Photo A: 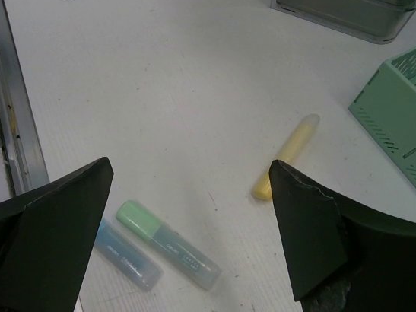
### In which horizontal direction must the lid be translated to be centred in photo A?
right

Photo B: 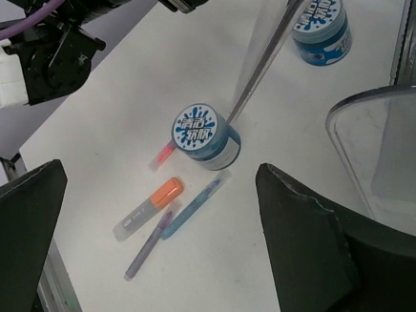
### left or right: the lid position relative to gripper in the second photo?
right

